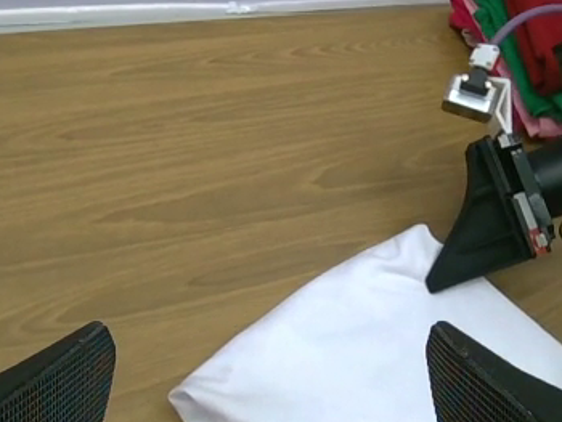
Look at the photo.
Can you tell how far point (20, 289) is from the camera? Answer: ~17.2 in
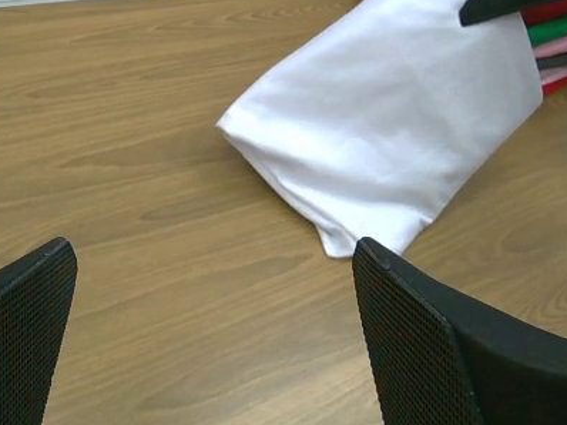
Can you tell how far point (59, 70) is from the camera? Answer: ~21.4 in
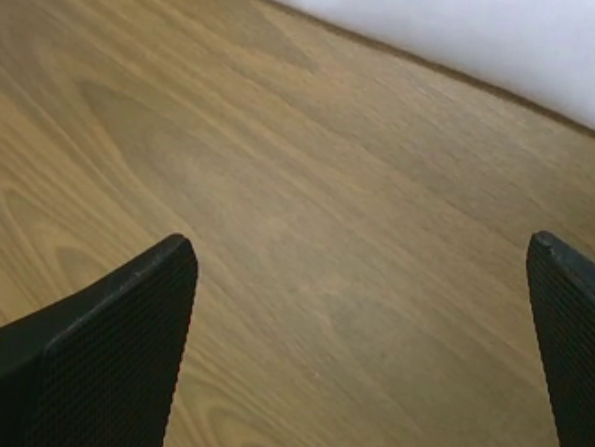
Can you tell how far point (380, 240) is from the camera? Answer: ~10.5 in
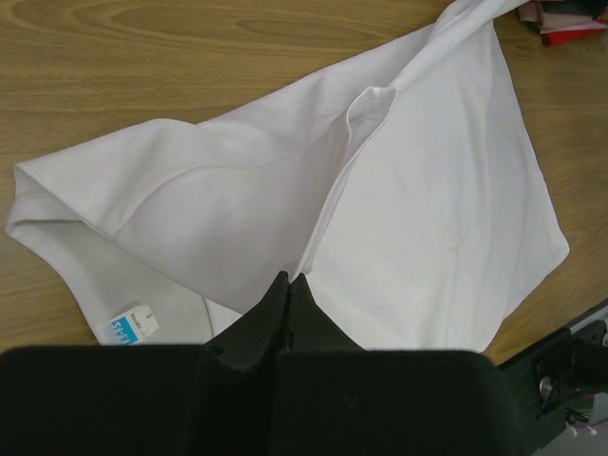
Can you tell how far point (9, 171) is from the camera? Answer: ~9.0 in
